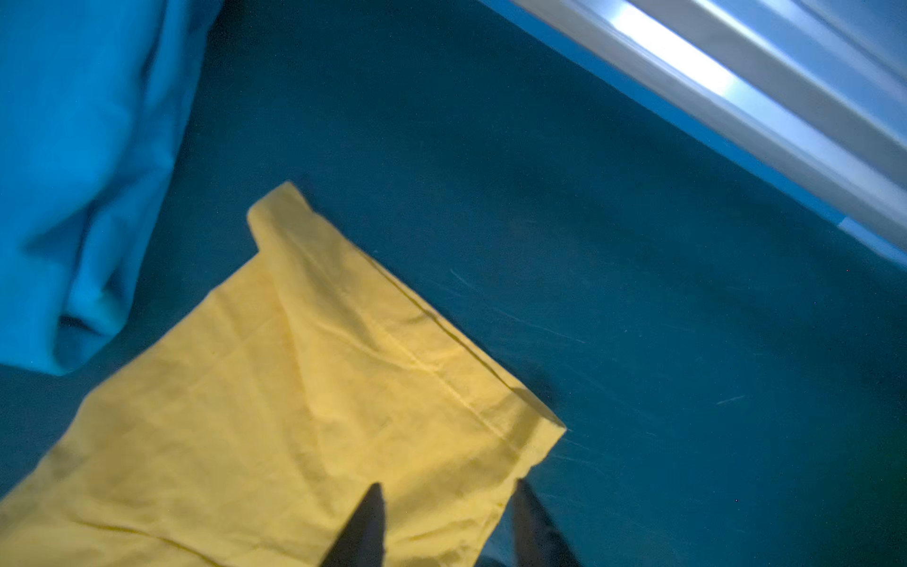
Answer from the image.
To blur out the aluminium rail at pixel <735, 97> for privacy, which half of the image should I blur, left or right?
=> right
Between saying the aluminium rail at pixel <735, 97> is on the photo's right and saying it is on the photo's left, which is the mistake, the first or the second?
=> the second
